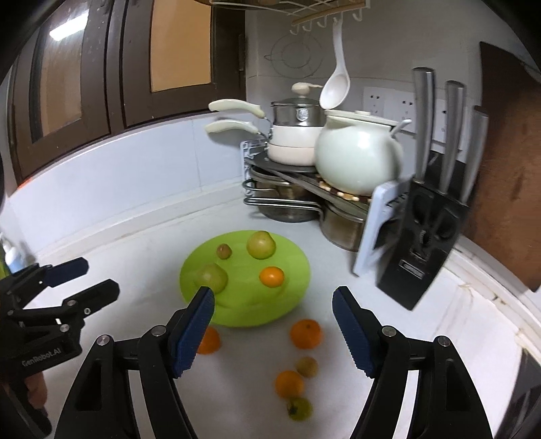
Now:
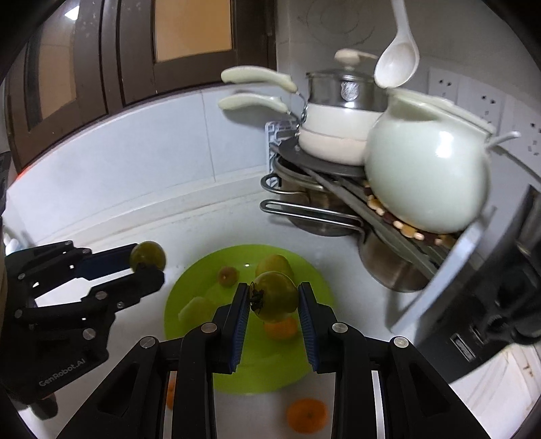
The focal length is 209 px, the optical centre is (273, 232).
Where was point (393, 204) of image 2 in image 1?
[336, 182]
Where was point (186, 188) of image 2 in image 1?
[179, 197]
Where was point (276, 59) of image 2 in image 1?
[245, 89]
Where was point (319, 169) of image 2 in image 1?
[284, 170]
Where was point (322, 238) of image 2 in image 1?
[291, 224]
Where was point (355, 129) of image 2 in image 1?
[308, 140]
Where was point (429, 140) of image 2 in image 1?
[352, 139]
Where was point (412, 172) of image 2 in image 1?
[341, 158]
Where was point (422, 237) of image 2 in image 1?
[357, 199]
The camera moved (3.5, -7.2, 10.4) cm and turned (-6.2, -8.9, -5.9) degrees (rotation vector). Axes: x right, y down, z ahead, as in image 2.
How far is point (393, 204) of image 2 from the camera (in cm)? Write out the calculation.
In image 1: (336, 182)
Lens distortion: too large to triangulate
Depth by eye ≈ 18.1 cm
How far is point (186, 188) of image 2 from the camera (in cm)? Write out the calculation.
In image 1: (179, 197)
Lens distortion: too large to triangulate
Depth by eye ≈ 42.3 cm
